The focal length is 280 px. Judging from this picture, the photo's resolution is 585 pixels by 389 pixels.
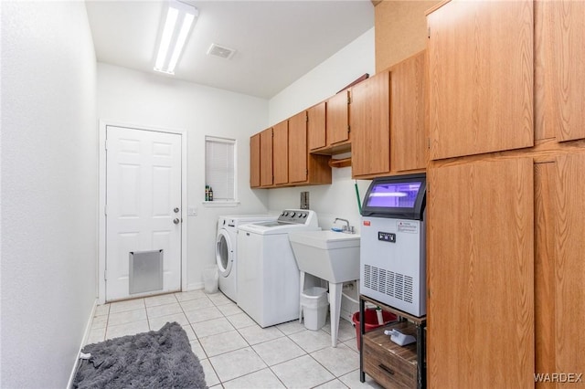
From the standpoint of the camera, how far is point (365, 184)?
2736 millimetres

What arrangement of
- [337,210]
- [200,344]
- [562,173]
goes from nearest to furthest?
[562,173] → [200,344] → [337,210]

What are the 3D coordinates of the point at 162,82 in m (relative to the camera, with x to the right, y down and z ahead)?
(-1.82, -1.56, 3.84)

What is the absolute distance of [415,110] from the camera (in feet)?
5.99

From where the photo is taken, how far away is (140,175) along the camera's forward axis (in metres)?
3.69

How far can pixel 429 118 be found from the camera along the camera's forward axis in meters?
1.53

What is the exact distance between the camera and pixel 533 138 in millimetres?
1117

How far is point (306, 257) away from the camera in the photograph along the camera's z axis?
8.82 feet

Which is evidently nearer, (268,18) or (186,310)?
(268,18)

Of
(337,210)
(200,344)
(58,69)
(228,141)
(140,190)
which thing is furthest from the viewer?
(228,141)

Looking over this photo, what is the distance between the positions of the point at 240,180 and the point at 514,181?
12.2ft

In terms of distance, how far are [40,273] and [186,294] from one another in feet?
9.13

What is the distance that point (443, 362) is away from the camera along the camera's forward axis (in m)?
1.42

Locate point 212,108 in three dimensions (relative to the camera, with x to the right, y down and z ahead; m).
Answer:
(-1.22, -1.32, 4.22)

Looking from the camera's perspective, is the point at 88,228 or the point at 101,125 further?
the point at 101,125

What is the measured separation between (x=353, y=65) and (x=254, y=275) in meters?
2.49

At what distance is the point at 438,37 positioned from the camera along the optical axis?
1469 millimetres

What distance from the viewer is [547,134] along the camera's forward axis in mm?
1088

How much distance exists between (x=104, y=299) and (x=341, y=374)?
3.04 meters

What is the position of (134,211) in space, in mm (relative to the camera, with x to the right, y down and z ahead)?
(-2080, 223, 3639)

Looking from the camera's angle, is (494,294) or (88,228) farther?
(88,228)

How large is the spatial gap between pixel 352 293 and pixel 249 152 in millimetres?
2698

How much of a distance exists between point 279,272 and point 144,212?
2100 mm
